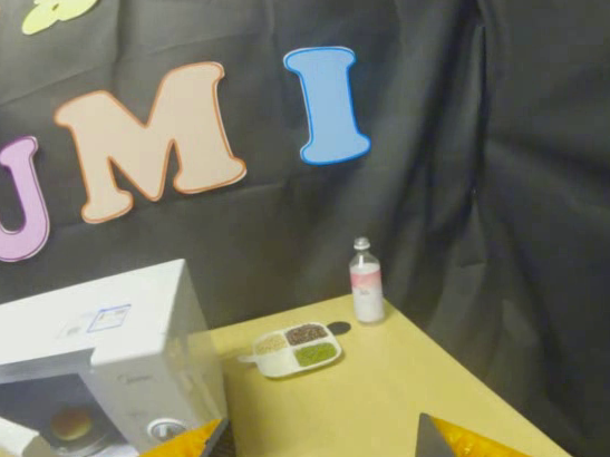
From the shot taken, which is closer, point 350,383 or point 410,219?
point 350,383

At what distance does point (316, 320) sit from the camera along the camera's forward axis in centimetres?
73.6

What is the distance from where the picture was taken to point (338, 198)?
2.588ft

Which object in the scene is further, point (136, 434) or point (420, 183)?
point (420, 183)

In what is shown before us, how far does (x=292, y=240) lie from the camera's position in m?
0.780

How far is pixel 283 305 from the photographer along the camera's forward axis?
80.7 cm

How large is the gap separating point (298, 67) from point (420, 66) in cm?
28.6

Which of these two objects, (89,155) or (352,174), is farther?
(352,174)

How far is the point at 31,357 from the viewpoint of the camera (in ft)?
0.894

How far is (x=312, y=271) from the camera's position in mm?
805

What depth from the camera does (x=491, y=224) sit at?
809mm

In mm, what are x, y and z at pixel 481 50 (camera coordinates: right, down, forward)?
(435, -540, 725)

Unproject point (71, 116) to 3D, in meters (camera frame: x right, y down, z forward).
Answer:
(-0.494, -0.292, 0.606)

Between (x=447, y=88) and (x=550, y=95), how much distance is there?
0.837 feet

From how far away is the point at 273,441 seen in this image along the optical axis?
0.402 metres

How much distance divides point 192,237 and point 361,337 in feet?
1.368

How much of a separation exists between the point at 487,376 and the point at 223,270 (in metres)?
0.831

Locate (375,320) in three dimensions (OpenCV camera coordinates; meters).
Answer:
(0.140, 0.206, 0.674)

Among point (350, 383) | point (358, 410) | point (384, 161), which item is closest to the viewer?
point (358, 410)

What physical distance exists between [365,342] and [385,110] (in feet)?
1.862

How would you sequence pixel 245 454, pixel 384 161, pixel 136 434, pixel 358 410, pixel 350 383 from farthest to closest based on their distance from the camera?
pixel 384 161, pixel 350 383, pixel 358 410, pixel 245 454, pixel 136 434

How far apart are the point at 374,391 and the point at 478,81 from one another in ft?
2.689

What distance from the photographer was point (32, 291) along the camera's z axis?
64.7cm
